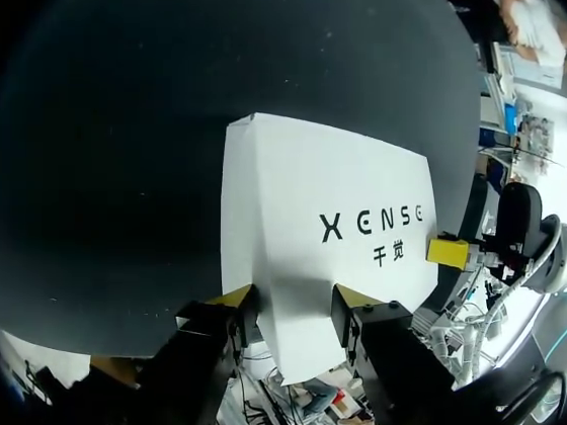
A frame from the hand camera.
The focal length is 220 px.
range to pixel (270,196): 0.103 m
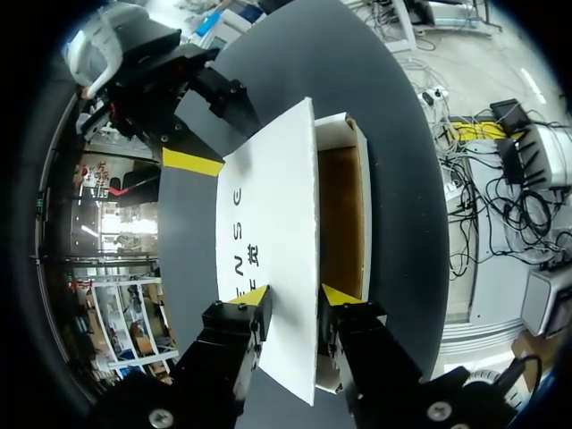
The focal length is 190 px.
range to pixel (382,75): 0.126 m
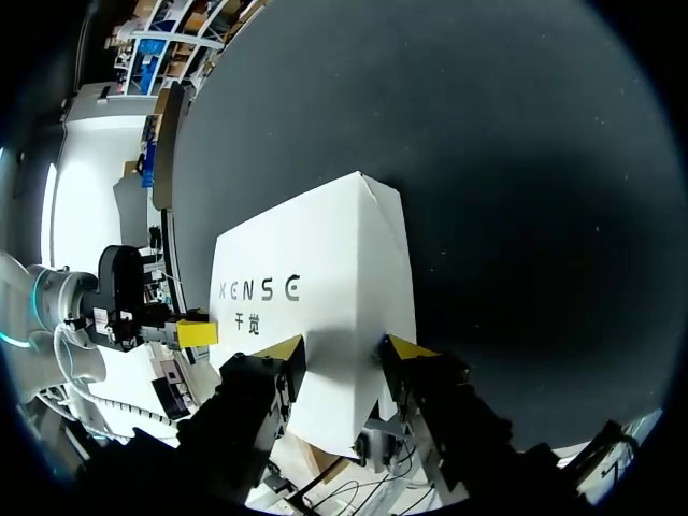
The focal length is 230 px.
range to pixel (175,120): 1.300 m
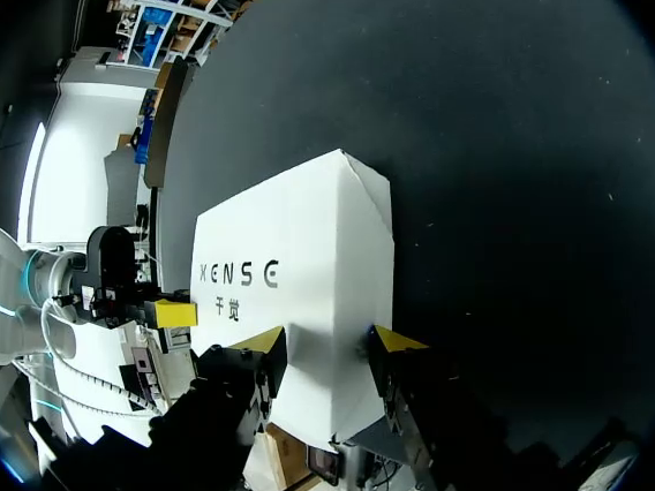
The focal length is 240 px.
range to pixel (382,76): 0.128 m
